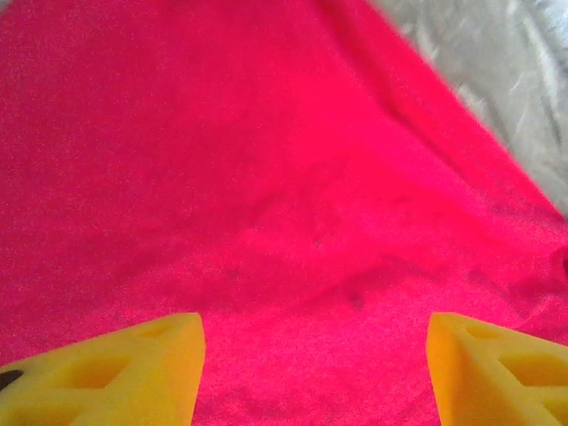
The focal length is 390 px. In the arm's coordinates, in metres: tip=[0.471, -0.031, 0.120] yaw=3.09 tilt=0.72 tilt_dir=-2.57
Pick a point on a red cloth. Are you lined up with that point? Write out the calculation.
Red cloth: at (221, 143)
Where the gripper would land if it went straight down: (185, 257)
Offset right in the image ≈ 0.017 m
Offset up in the image ≈ 0.052 m
Image right, in the arm's axes = (cos(yaw), sin(yaw)) = (cos(3.09), sin(3.09)) = (-0.999, 0.052)
Image up, in the arm's axes = (-sin(yaw), cos(yaw)) = (-0.052, -0.999)
Move = offset right × image right + offset up × image up = 0.017 × (-0.999, 0.052) + 0.052 × (-0.052, -0.999) = (-0.020, -0.051) m
New position = tip + move = (0.471, -0.031) + (-0.020, -0.051) = (0.451, -0.082) m
Length of the move = √((-0.020)² + (-0.051)²) = 0.055 m
Lined up (within 0.02 m)? 0.055 ≥ 0.02, so no
